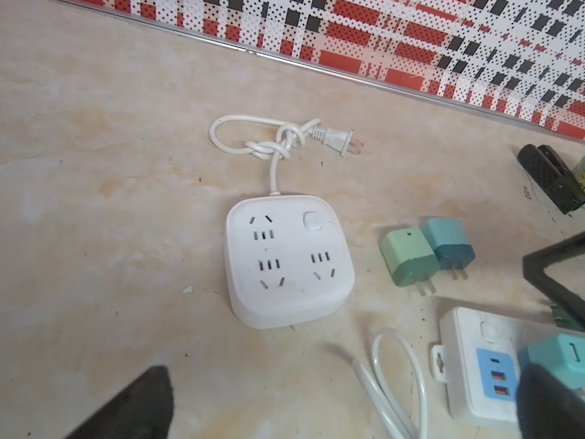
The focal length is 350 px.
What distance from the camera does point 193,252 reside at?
30.7 cm

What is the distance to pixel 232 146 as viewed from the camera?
0.379m

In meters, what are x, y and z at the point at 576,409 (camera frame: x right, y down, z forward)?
(0.061, 0.038, 0.071)

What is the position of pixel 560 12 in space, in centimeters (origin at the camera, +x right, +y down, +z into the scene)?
(40.4, -29.2, 45.6)

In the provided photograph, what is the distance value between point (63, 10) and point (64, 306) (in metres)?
0.346

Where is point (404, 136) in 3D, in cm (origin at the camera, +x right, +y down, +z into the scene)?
(15.4, -10.6, 45.5)

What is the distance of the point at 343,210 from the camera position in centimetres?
36.5

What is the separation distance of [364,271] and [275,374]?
11.6 cm

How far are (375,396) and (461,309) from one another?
10.0 cm

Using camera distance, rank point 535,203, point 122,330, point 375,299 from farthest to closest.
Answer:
point 535,203
point 375,299
point 122,330

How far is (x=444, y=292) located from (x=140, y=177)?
0.987ft

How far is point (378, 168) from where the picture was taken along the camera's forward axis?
1.345ft

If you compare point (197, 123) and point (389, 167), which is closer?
point (197, 123)

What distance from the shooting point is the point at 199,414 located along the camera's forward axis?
0.250 meters

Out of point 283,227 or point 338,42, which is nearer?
point 283,227

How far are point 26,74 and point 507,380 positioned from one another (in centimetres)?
50.3

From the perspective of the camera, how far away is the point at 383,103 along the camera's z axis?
48.6cm

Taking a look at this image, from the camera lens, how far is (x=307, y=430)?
0.837 ft

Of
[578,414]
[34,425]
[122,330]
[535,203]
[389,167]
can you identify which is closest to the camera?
[578,414]

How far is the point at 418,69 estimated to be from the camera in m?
0.550

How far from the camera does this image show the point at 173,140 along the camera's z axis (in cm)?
36.5

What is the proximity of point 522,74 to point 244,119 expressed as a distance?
1.607 ft

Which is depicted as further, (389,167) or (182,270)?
(389,167)
